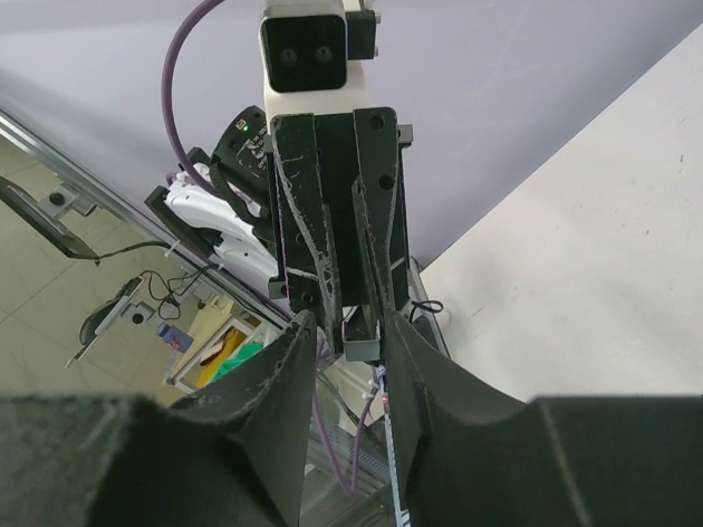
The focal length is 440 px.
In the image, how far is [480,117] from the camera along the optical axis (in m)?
0.774

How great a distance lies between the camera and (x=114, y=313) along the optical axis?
2.584ft

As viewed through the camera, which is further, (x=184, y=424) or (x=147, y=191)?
(x=147, y=191)

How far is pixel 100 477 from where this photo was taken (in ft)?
0.100

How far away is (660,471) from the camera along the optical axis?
0.030 m

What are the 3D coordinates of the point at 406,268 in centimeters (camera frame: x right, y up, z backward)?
(2.9, -0.3, -22.7)

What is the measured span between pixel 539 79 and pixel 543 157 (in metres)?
0.139

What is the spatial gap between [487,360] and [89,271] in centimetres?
290.4

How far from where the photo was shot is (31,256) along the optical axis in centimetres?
258.0

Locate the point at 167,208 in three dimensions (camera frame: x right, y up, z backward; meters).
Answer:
(-0.213, 0.064, -0.503)

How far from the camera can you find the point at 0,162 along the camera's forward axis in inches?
66.85

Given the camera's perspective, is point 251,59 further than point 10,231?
No

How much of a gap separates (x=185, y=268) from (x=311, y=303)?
0.675 meters

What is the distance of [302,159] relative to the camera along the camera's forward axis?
0.676 ft

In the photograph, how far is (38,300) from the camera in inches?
99.49

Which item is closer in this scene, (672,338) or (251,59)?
(672,338)

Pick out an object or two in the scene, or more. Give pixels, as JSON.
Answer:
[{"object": "staples", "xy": [363, 341]}]

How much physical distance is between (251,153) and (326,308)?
183 mm
